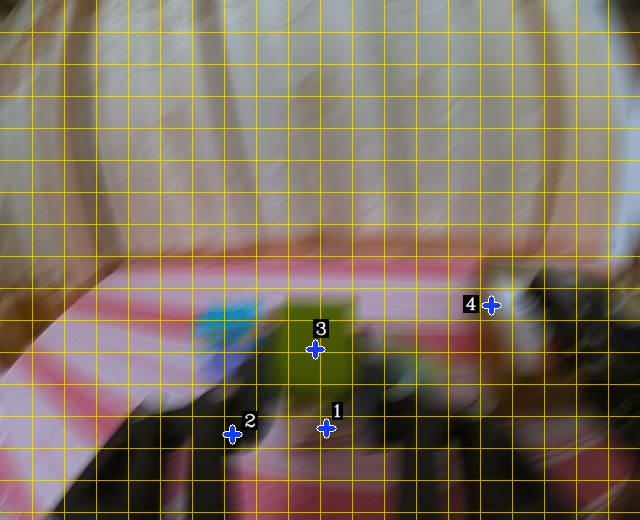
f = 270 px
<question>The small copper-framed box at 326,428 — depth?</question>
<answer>The small copper-framed box at 326,428 lies at roughly 6.3 inches from the camera.</answer>
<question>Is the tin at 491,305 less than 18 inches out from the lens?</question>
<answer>Yes.</answer>
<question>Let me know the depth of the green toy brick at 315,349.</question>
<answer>From the lens, the green toy brick at 315,349 is about 3.8 inches away.</answer>
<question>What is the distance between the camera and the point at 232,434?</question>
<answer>In this image, the depth of the point at 232,434 is roughly 2.4 inches.</answer>
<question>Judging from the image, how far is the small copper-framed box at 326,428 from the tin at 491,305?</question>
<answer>The distance of the small copper-framed box at 326,428 from the tin at 491,305 is about 7.2 inches.</answer>
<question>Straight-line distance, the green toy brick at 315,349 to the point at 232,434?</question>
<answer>Measured point to point, the green toy brick at 315,349 and the point at 232,434 are 1.7 inches apart.</answer>
